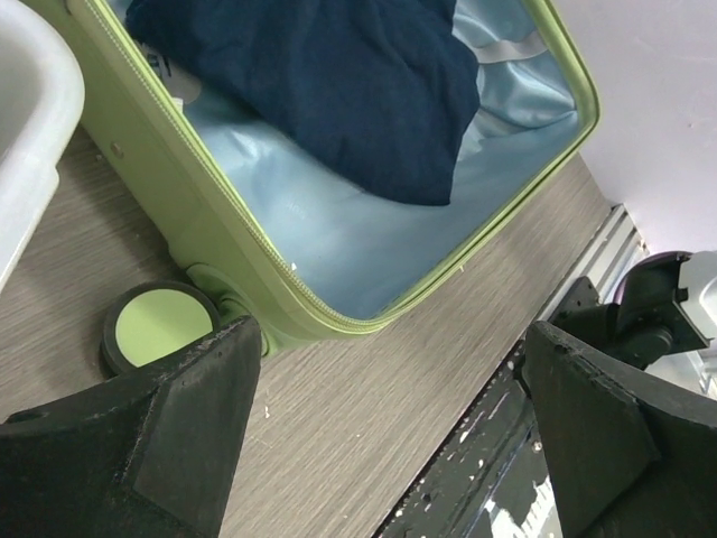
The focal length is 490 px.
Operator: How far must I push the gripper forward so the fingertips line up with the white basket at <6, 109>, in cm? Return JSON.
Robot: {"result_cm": 10}
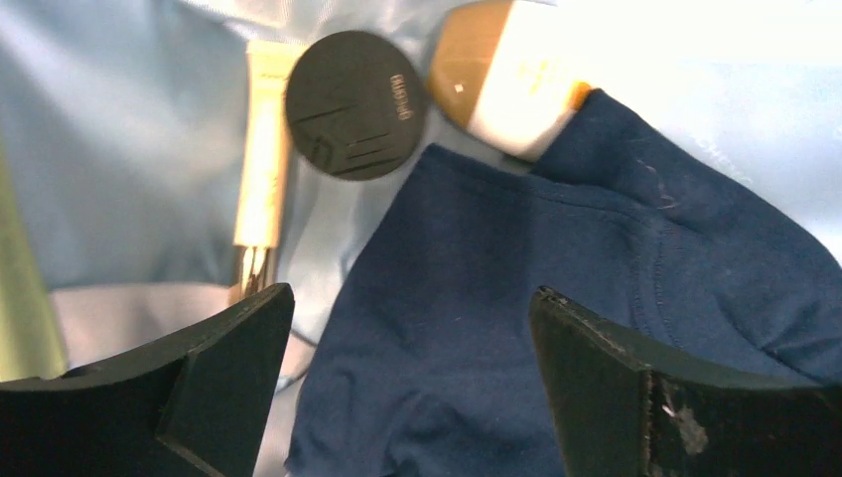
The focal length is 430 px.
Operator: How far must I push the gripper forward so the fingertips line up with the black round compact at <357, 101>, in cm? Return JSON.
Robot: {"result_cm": 8}
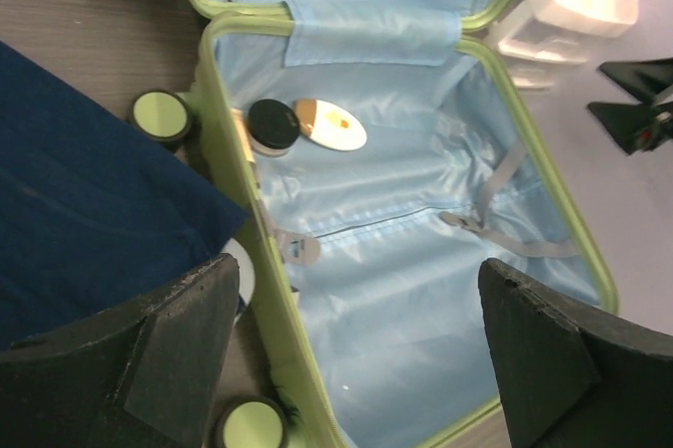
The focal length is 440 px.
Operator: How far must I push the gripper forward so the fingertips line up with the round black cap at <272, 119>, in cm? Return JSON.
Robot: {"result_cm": 31}
